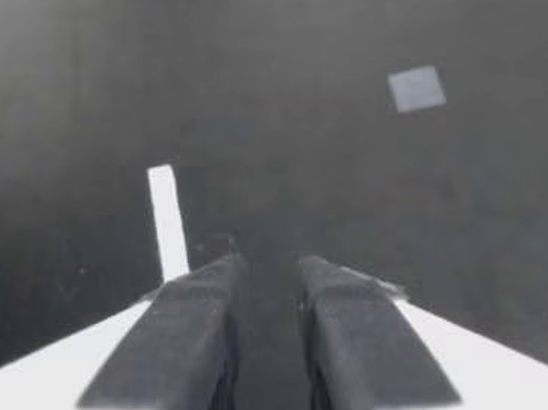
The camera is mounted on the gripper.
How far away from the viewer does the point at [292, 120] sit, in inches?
The point at [292, 120] sits about 14.6 in away.
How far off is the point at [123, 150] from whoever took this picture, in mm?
370 mm.
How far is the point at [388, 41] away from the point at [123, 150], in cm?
approx 11.3 cm
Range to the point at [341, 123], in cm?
36.8 cm from the camera.
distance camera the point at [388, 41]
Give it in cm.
I'd estimate 38.5 cm.
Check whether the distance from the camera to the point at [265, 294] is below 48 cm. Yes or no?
yes
